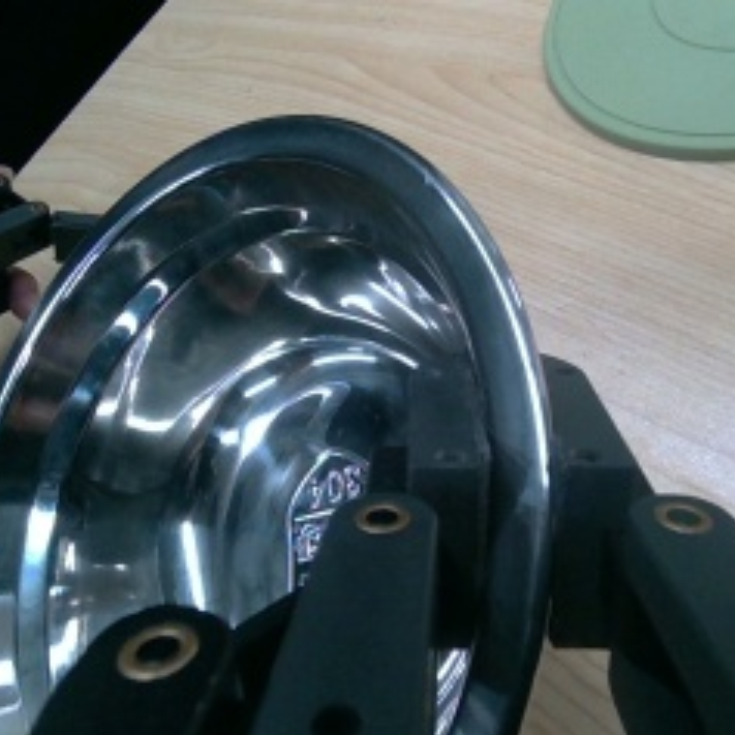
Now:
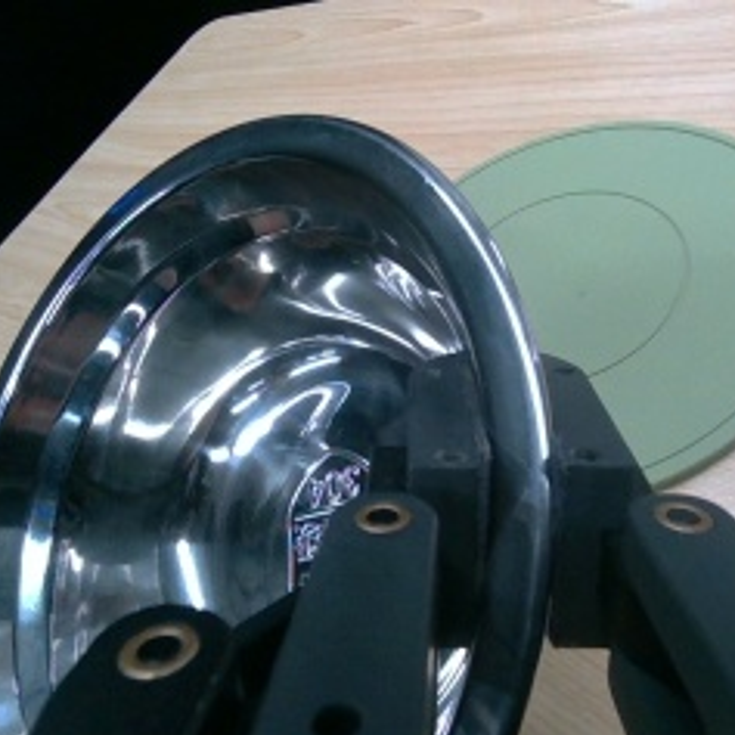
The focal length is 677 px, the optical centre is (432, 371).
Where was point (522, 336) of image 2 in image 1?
moved
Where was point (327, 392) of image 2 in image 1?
moved
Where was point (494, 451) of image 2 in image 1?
on the gripper
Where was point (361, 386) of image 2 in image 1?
moved
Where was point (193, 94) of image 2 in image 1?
out of view
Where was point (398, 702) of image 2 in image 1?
on the gripper
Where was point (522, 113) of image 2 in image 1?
out of view
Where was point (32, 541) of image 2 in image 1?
moved
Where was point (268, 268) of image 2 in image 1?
moved
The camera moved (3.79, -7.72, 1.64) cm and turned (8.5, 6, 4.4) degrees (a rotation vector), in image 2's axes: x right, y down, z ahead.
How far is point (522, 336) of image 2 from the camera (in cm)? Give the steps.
Same point in image 1: it moved, so can't triangulate
Estimated depth ≈ 8.7 cm
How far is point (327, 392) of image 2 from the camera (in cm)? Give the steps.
Same point in image 1: it moved, so can't triangulate
Estimated depth ≈ 16.9 cm
